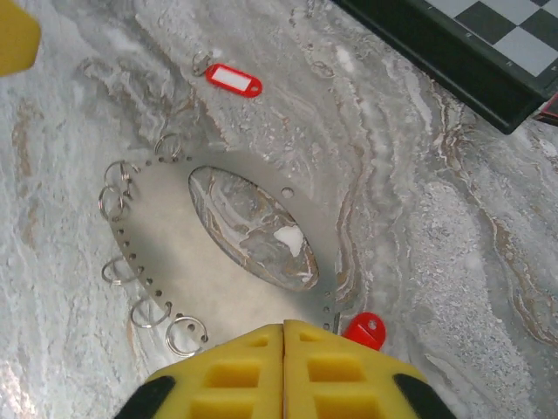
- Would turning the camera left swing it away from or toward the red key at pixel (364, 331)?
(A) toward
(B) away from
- (B)
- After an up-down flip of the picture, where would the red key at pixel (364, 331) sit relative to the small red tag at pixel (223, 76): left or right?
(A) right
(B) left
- (A)
